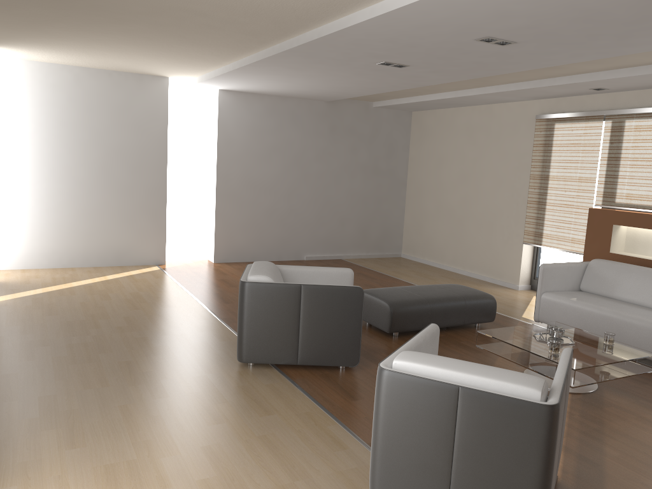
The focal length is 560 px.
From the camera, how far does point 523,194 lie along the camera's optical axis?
7517mm

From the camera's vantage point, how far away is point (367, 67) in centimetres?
562

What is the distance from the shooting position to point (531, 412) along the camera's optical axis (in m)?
2.18

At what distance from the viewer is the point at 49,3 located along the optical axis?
4177mm

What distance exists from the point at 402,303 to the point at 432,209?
436 centimetres

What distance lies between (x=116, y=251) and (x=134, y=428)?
195 inches

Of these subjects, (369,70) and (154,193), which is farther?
(154,193)

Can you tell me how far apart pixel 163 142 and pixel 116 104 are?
76cm

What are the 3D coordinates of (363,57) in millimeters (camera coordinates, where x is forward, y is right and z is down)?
(5149, 340, -1704)

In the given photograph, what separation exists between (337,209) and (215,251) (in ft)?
6.97

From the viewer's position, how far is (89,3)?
4.12 m

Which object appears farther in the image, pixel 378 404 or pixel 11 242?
pixel 11 242

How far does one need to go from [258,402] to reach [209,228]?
5.24 meters

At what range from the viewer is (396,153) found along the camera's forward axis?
961cm

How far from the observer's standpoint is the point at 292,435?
3.18 metres

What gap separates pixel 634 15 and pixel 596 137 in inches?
133

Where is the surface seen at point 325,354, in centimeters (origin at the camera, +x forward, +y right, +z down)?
(416, 0, 81)

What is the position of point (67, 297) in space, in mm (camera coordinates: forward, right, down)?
(5946, -2719, 553)

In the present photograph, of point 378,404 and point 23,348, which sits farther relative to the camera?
point 23,348

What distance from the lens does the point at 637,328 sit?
4788 millimetres

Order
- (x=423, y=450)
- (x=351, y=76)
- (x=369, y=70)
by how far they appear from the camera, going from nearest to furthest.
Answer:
(x=423, y=450) → (x=369, y=70) → (x=351, y=76)

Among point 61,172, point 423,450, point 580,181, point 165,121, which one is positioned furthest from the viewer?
point 165,121

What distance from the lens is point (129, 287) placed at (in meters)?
6.53
